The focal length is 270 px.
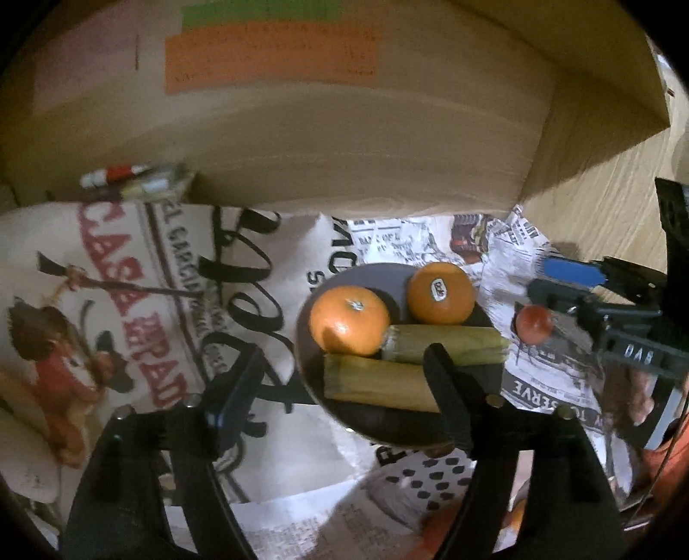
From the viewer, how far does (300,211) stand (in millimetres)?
299

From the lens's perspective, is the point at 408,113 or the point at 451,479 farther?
the point at 408,113

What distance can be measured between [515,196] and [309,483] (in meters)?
0.505

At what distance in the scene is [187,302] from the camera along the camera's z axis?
0.577 feet

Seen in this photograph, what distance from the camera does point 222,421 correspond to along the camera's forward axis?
66 mm

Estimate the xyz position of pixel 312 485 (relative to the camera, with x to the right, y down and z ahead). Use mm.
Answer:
(-22, 145, 141)

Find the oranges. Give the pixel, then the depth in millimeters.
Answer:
(349,321), 192 millimeters

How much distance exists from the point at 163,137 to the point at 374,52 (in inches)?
8.74

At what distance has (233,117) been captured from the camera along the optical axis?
0.657 feet

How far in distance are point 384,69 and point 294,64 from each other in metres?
0.091

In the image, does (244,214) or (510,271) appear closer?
(244,214)

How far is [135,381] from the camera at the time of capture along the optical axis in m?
0.162

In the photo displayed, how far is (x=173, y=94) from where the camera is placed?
15.9cm

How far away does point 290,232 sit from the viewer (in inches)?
9.69

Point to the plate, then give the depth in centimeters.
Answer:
(388, 427), 16.6 centimeters

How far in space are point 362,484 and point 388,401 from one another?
67mm

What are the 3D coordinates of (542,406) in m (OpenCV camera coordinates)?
(0.202, 0.131, 0.188)

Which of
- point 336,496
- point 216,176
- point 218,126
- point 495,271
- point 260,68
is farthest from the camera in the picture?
point 495,271

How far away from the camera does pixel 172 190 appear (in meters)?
0.170
